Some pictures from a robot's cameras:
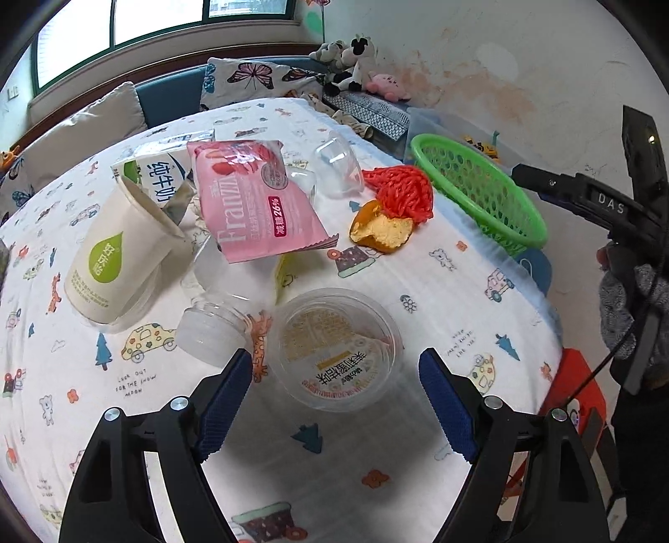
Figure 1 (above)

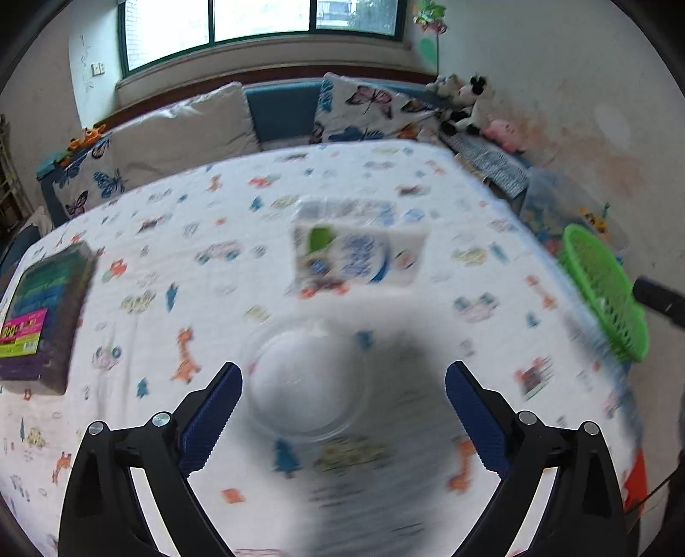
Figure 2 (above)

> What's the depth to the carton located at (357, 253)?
0.210 m
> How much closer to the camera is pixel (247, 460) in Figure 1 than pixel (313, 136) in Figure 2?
0.862 m
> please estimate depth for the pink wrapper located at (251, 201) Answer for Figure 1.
0.119 m
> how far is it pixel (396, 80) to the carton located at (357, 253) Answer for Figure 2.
1.543 m
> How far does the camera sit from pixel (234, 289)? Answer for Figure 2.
0.230 m
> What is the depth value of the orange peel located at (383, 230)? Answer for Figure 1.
0.206 m
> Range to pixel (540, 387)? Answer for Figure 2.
0.176 m
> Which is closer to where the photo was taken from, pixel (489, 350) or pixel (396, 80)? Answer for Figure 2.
pixel (489, 350)
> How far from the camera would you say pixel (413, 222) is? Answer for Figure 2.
0.199 m
